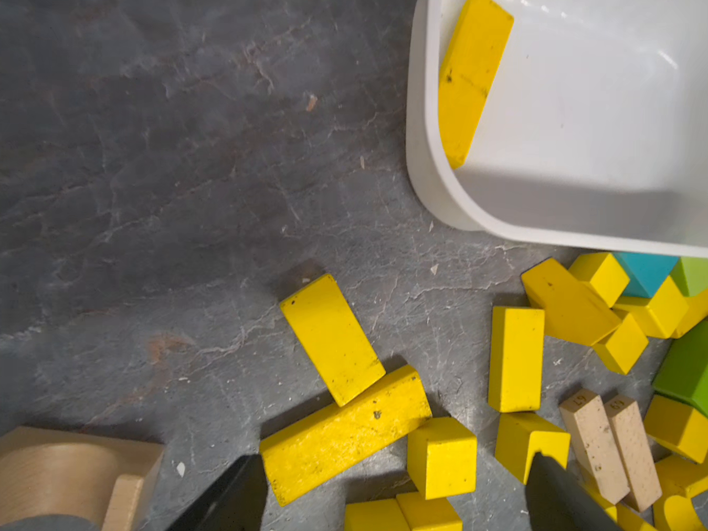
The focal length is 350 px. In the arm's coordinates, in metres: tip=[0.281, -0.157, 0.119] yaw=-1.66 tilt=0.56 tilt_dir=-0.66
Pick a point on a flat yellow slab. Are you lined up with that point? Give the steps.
Flat yellow slab: at (331, 338)
Where the gripper would land: (333, 380)
Offset right in the picture ≈ -0.001 m
Offset up in the picture ≈ 0.021 m
Picture right, in the arm's axes = (cos(yaw), sin(yaw)) = (cos(-1.66), sin(-1.66)) = (-0.089, -0.996)
Picture up, in the arm's axes = (-sin(yaw), cos(yaw)) = (0.996, -0.089)
Move = offset right × picture right + offset up × picture up = -0.001 × (-0.089, -0.996) + 0.021 × (0.996, -0.089) = (0.021, -0.001) m
New position = tip + move = (0.281, -0.157) + (0.021, -0.001) = (0.302, -0.158) m
Length of the move = √(0.021² + (-0.001)²) = 0.021 m
Lined up (within 0.02 m)? 0.021 ≥ 0.02, so no
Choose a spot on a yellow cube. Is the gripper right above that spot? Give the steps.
Yellow cube: at (441, 456)
Where the gripper would land: (333, 380)
Offset right in the picture ≈ 0.056 m
Offset up in the picture ≈ -0.039 m
Picture right, in the arm's axes = (cos(yaw), sin(yaw)) = (cos(-1.66), sin(-1.66)) = (-0.089, -0.996)
Picture up, in the arm's axes = (-sin(yaw), cos(yaw)) = (0.996, -0.089)
Move = offset right × picture right + offset up × picture up = 0.056 × (-0.089, -0.996) + (-0.039) × (0.996, -0.089) = (-0.044, -0.052) m
New position = tip + move = (0.281, -0.157) + (-0.044, -0.052) = (0.237, -0.209) m
Length of the move = √((-0.044)² + (-0.052)²) = 0.068 m
Lined up (within 0.02 m)? 0.068 ≥ 0.02, so no
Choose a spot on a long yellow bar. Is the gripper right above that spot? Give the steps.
Long yellow bar: at (347, 433)
Where the gripper would land: (333, 380)
Offset right in the picture ≈ 0.007 m
Offset up in the picture ≈ -0.027 m
Picture right, in the arm's axes = (cos(yaw), sin(yaw)) = (cos(-1.66), sin(-1.66)) = (-0.089, -0.996)
Picture up, in the arm's axes = (-sin(yaw), cos(yaw)) = (0.996, -0.089)
Move = offset right × picture right + offset up × picture up = 0.007 × (-0.089, -0.996) + (-0.027) × (0.996, -0.089) = (-0.028, -0.005) m
New position = tip + move = (0.281, -0.157) + (-0.028, -0.005) = (0.253, -0.162) m
Length of the move = √((-0.028)² + (-0.005)²) = 0.028 m
Lined up (within 0.02 m)? 0.028 ≥ 0.02, so no
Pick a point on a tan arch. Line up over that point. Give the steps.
Tan arch: at (53, 482)
Where the gripper would land: (333, 380)
Offset right in the picture ≈ -0.119 m
Offset up in the picture ≈ -0.031 m
Picture right, in the arm's axes = (cos(yaw), sin(yaw)) = (cos(-1.66), sin(-1.66)) = (-0.089, -0.996)
Picture up, in the arm's axes = (-sin(yaw), cos(yaw)) = (0.996, -0.089)
Move = offset right × picture right + offset up × picture up = -0.119 × (-0.089, -0.996) + (-0.031) × (0.996, -0.089) = (-0.020, 0.121) m
New position = tip + move = (0.281, -0.157) + (-0.020, 0.121) = (0.261, -0.036) m
Length of the move = √((-0.020)² + 0.121²) = 0.123 m
Lined up before moving (within 0.02 m)? 0.123 ≥ 0.02, so no
